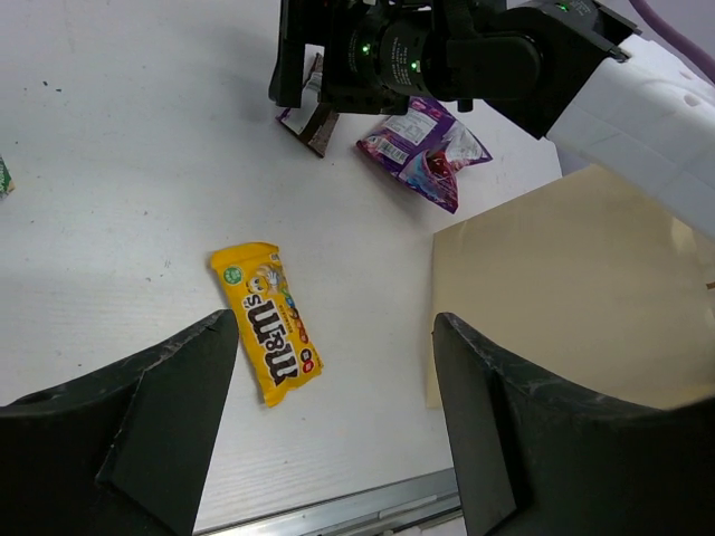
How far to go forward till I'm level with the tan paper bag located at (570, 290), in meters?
The tan paper bag located at (570, 290): 0.130 m.

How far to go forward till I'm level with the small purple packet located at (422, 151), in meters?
The small purple packet located at (422, 151): 0.341 m.

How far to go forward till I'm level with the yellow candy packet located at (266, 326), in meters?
The yellow candy packet located at (266, 326): 0.116 m.

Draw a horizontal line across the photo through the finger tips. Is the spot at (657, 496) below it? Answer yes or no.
Yes.

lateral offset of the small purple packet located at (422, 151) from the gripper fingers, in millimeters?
Something like 87 mm to the right.

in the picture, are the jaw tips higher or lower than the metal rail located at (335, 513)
In the picture, the jaw tips appear higher than the metal rail located at (335, 513).

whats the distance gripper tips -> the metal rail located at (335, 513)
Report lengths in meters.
Close to 0.302 m.

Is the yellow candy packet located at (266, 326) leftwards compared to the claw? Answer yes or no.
Yes.

